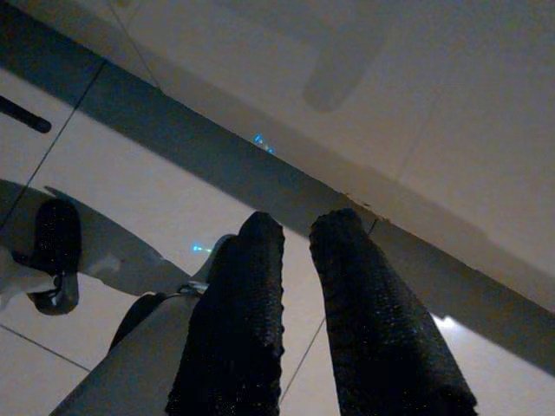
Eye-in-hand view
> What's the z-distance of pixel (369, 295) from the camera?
It's 64 mm away.
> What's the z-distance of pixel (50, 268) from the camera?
It's 571 mm away.
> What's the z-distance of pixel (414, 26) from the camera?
It's 172 mm away.
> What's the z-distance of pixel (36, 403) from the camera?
It's 601 mm away.
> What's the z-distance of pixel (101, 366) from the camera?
It's 154 mm away.
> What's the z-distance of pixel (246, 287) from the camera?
It's 65 mm away.
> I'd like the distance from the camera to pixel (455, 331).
Somewhere near 606 mm.
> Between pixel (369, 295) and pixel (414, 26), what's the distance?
It's about 158 mm.
